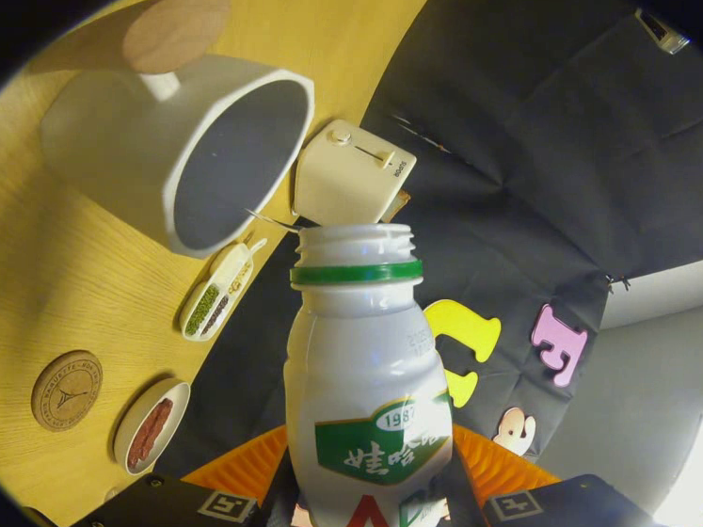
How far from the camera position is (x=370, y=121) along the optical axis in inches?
42.98

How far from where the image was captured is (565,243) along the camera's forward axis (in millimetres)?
1203

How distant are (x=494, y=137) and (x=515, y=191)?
10.90 inches

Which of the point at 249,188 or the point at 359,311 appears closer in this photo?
the point at 359,311

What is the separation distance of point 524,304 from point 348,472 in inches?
49.55

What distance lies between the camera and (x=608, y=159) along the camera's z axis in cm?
76.4

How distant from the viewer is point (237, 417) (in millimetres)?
732

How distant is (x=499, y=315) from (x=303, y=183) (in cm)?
88.8

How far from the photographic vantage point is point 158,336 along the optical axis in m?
0.36

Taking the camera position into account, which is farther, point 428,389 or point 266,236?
point 266,236

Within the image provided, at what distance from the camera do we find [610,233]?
101.2 centimetres

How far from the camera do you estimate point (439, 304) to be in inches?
39.82

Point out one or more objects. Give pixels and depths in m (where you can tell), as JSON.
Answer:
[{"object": "white bottle", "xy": [366, 394], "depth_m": 0.077}, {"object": "big white cup", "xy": [180, 154], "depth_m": 0.088}, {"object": "yellow bench", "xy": [20, 310]}, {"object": "round coaster", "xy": [67, 390]}, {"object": "cream box", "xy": [349, 173], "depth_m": 0.608}, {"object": "long tray", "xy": [220, 289], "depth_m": 0.488}]

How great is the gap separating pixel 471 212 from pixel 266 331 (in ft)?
3.00

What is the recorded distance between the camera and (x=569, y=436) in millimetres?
1216

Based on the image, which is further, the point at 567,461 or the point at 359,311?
the point at 567,461

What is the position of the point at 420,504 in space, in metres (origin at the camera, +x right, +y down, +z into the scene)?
(0.023, 0.097, 0.074)

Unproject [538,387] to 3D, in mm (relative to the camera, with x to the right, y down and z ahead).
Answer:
(774, 566, 1005)
